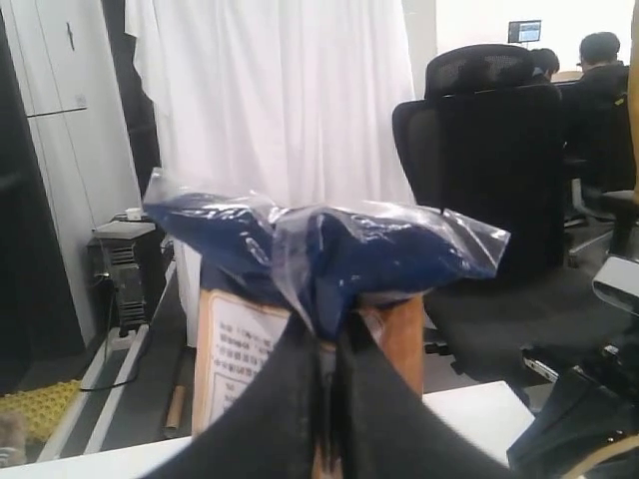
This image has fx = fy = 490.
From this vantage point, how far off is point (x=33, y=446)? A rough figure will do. Somewhere near 1.8 m.
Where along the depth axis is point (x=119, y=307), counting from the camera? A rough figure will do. Looks like 2.7 m.
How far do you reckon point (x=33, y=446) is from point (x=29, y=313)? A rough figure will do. 0.8 m
